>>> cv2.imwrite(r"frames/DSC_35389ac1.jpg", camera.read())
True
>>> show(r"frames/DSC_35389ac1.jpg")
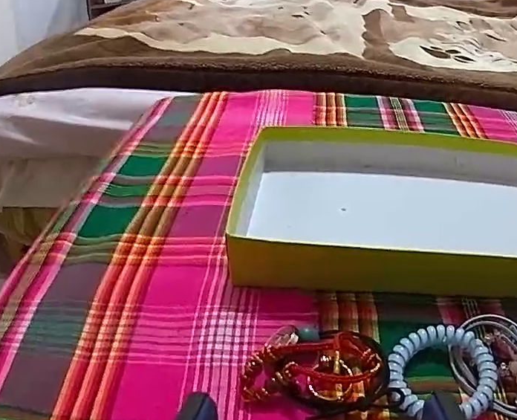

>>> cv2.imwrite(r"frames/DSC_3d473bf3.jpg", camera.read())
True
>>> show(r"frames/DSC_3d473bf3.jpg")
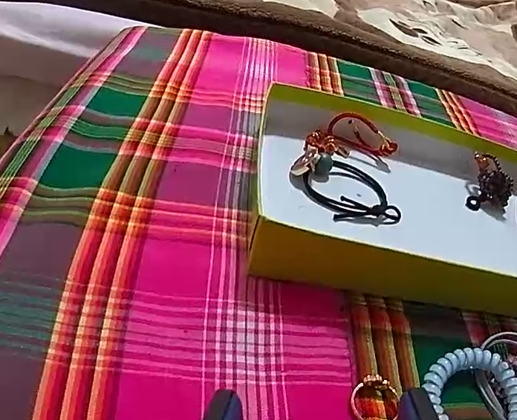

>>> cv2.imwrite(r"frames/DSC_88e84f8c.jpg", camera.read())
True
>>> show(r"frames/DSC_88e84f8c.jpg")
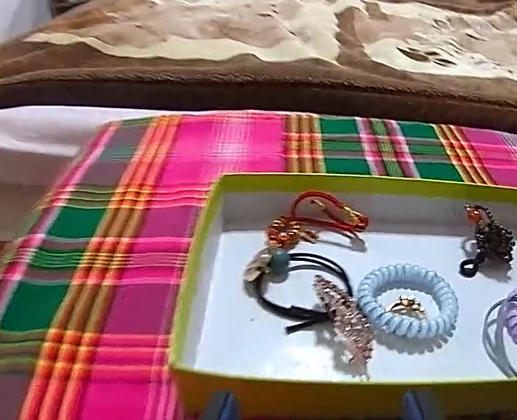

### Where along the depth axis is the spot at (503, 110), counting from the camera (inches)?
20.7

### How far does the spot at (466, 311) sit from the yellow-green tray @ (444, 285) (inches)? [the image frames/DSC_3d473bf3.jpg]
1.2

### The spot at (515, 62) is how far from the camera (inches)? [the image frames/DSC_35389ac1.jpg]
38.4

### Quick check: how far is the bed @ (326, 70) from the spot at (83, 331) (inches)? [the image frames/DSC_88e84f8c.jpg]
18.2

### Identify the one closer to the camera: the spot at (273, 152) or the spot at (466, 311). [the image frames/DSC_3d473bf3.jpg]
spot at (466, 311)

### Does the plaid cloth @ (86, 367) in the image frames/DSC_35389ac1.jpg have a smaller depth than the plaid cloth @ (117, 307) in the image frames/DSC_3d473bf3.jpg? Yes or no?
no

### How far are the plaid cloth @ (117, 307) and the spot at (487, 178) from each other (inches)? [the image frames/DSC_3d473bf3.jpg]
10.1

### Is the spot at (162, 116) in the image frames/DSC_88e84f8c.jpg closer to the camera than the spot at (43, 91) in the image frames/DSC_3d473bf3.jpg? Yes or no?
yes

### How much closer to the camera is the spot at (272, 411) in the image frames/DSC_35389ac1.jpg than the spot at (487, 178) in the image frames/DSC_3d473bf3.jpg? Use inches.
4.3

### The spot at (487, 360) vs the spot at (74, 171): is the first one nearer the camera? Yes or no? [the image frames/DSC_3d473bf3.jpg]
yes

